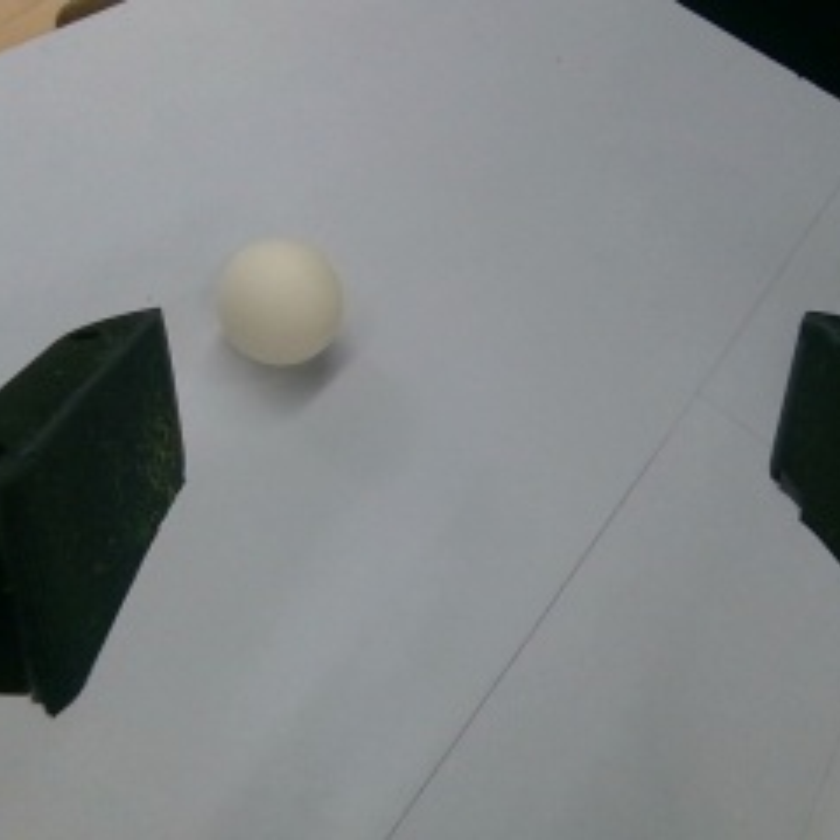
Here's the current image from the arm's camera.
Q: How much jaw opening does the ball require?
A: about 3.7 cm
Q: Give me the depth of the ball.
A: about 22.8 cm
